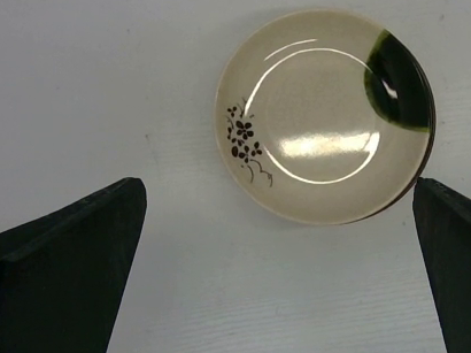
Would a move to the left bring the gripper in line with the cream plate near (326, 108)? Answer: no
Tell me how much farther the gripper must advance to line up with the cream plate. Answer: 13.7 centimetres
